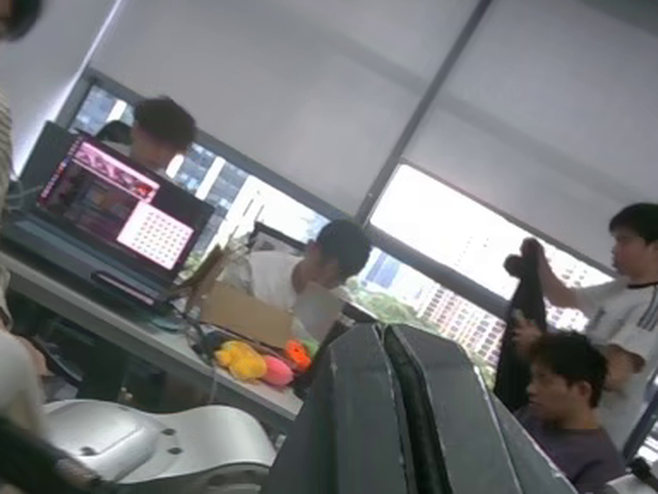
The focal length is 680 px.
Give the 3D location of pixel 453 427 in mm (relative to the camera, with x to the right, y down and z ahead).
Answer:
(13, 19, 69)

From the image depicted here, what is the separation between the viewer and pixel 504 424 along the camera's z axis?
2.77 inches

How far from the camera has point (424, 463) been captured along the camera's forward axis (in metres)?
0.07

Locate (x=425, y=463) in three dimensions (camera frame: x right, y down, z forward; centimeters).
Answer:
(1.0, 2.2, 6.7)

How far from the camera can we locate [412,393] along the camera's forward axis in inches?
2.93

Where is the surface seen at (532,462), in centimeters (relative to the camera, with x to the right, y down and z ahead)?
(2.1, 2.2, 6.9)

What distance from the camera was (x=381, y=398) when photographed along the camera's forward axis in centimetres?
7.3

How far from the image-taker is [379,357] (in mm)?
79

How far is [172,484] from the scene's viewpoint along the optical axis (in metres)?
0.23

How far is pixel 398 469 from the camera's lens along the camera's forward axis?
2.59 inches

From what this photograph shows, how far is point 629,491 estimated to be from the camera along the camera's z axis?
0.33m

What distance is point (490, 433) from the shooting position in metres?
0.07
